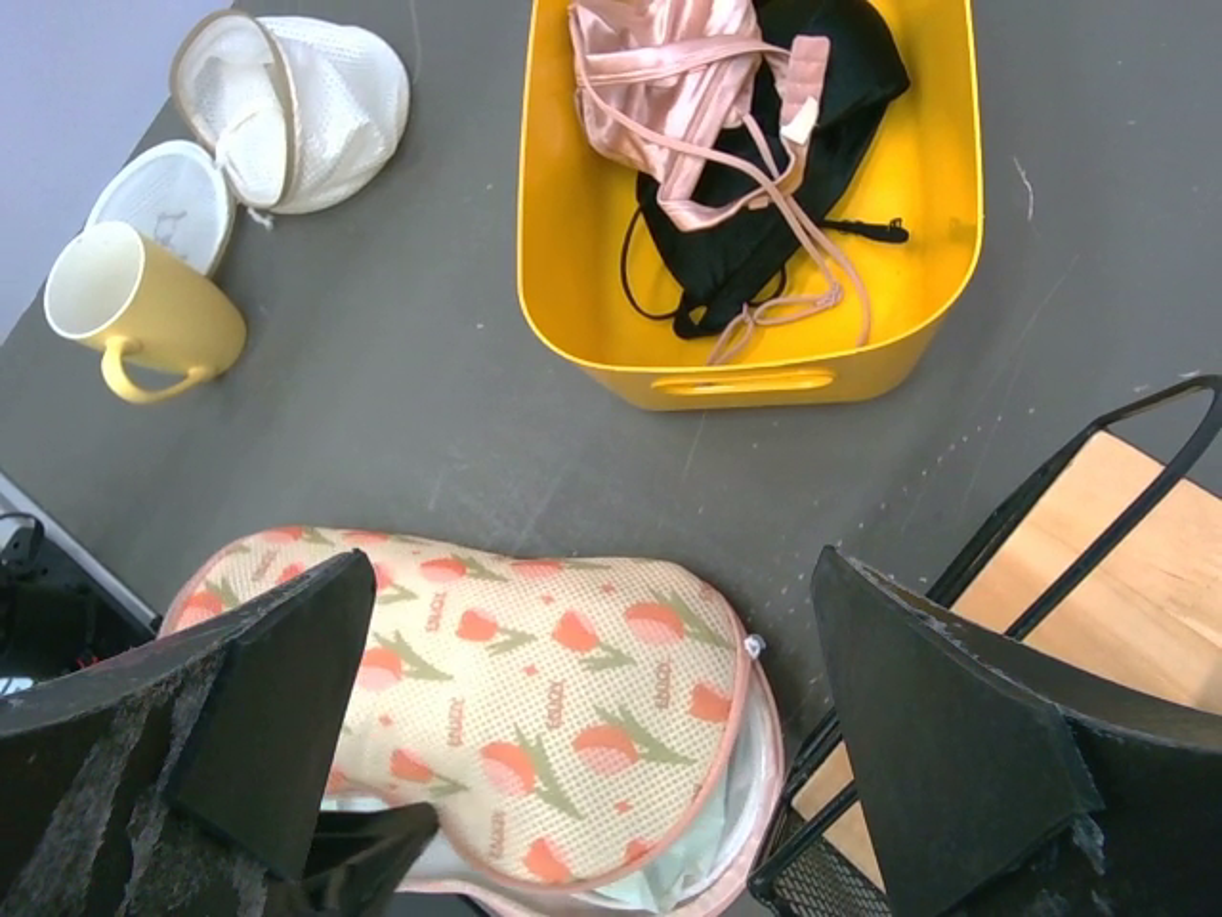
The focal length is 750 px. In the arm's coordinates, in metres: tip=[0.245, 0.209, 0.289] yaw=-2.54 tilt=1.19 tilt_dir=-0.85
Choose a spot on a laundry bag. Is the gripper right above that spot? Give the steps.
Laundry bag: at (579, 711)
Where the gripper would land: (731, 646)
Gap right in the picture: about -0.076 m
Gap up in the picture: about -0.031 m
Picture right, in the arm's axes = (cos(yaw), sin(yaw)) = (cos(-2.54), sin(-2.54)) = (-0.824, -0.566)
Picture up, in the arm's axes = (-sin(yaw), cos(yaw)) = (0.566, -0.824)
Move = gap right * picture right + gap up * picture up = -0.076 * (-0.824, -0.566) + (-0.031) * (0.566, -0.824) = (0.045, 0.069) m
Goal = tip + move = (0.245, 0.209) + (0.045, 0.069) = (0.290, 0.278) m
Length of the move = sqrt(0.045^2 + 0.069^2) = 0.082 m
Lined up (within 0.02 m)? 0.082 >= 0.02, so no
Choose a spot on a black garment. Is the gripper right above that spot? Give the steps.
Black garment: at (728, 262)
Where the gripper would land: (731, 646)
Gap right in the picture: about 0.007 m
Gap up in the picture: about 0.213 m
Picture right, in the arm's axes = (cos(yaw), sin(yaw)) = (cos(-2.54), sin(-2.54)) = (-0.824, -0.566)
Picture up, in the arm's axes = (-sin(yaw), cos(yaw)) = (0.566, -0.824)
Move = gap right * picture right + gap up * picture up = 0.007 * (-0.824, -0.566) + 0.213 * (0.566, -0.824) = (0.115, -0.179) m
Goal = tip + move = (0.245, 0.209) + (0.115, -0.179) = (0.360, 0.030) m
Length of the move = sqrt(0.115^2 + (-0.179)^2) = 0.213 m
Lined up (within 0.02 m)? 0.213 >= 0.02, so no
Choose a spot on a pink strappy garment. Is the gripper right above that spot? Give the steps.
Pink strappy garment: at (669, 67)
Where the gripper would land: (731, 646)
Gap right in the picture: about -0.013 m
Gap up in the picture: about 0.300 m
Picture right, in the arm's axes = (cos(yaw), sin(yaw)) = (cos(-2.54), sin(-2.54)) = (-0.824, -0.566)
Picture up, in the arm's axes = (-sin(yaw), cos(yaw)) = (0.566, -0.824)
Move = gap right * picture right + gap up * picture up = -0.013 * (-0.824, -0.566) + 0.300 * (0.566, -0.824) = (0.181, -0.240) m
Goal = tip + move = (0.245, 0.209) + (0.181, -0.240) = (0.426, -0.031) m
Length of the move = sqrt(0.181^2 + (-0.240)^2) = 0.301 m
Lined up (within 0.02 m)? 0.301 >= 0.02, so no
